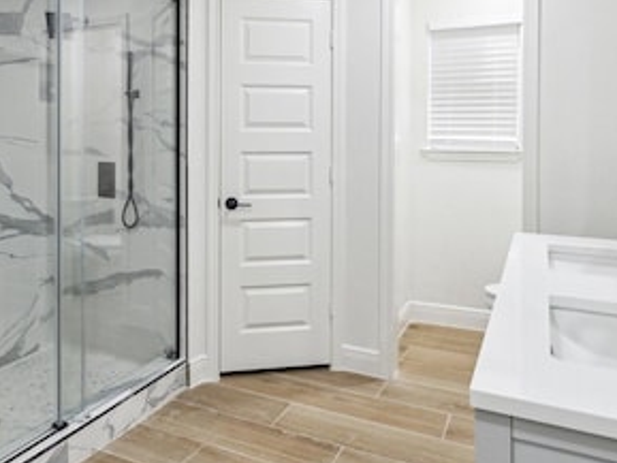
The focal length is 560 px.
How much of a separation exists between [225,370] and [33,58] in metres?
1.93

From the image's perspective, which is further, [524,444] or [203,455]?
[203,455]

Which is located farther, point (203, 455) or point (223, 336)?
point (223, 336)

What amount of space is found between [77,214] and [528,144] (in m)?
2.24

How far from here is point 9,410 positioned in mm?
2486

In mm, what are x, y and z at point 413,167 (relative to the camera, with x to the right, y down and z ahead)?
(734, -476, 3953)

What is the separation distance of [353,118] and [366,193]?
426 mm

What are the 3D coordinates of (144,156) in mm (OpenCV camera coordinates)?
(-895, -415, 2946)

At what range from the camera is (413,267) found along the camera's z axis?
4.10m

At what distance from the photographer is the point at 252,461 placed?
8.07ft

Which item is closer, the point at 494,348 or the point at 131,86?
the point at 494,348

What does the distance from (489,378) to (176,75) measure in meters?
2.43

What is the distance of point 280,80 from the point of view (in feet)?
9.96

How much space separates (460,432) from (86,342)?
1805 millimetres

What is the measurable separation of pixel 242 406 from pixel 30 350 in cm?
104

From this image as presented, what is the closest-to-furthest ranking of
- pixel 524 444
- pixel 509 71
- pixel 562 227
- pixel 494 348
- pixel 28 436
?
pixel 524 444 < pixel 494 348 < pixel 28 436 < pixel 562 227 < pixel 509 71

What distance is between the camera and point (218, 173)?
3.05 m

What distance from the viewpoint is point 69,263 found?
263 cm

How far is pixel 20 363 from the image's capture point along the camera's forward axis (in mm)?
2675

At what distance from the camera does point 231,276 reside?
318 centimetres

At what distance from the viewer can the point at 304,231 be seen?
10.6 feet

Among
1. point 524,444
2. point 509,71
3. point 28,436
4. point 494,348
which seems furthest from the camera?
point 509,71

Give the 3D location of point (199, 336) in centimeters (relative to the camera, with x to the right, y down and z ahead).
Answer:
(-60, 55, 313)
